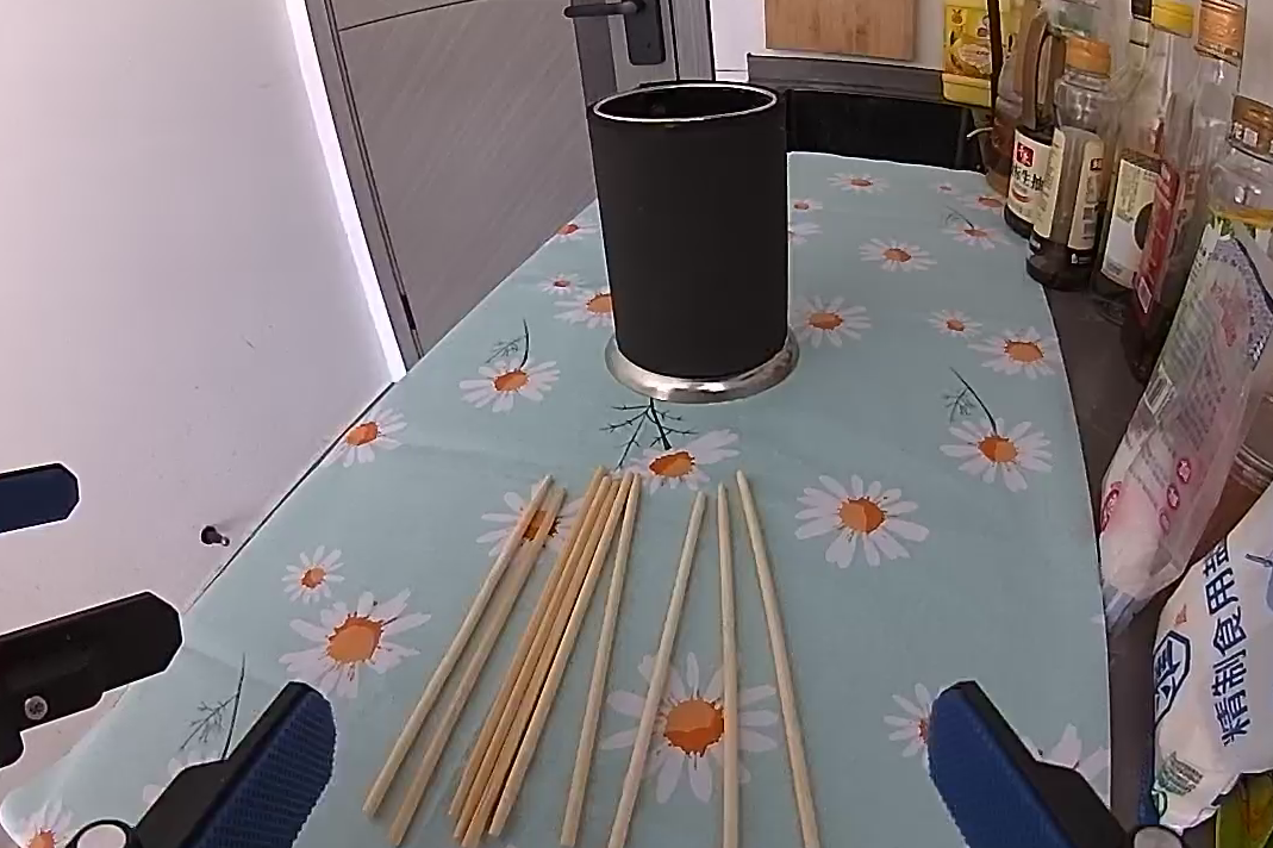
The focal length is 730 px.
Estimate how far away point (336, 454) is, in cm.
41.7
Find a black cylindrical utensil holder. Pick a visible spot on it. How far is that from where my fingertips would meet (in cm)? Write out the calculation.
Where the fingertips would meet: at (631, 692), depth ≈ 12.9 cm
Black cylindrical utensil holder: at (688, 159), depth ≈ 32.9 cm
Forward = object depth - fingertip depth = 32.9 - 12.9 = 20.0 cm
Right of the fingertips ≈ 3.0 cm
Down from the fingertips ≈ -19.7 cm
Straight-line distance = √(forward² + right² + down²) = √(20.0² + 3.0² + (-19.7)²) = 28.2 cm
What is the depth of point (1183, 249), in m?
0.329
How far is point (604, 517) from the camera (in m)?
0.351
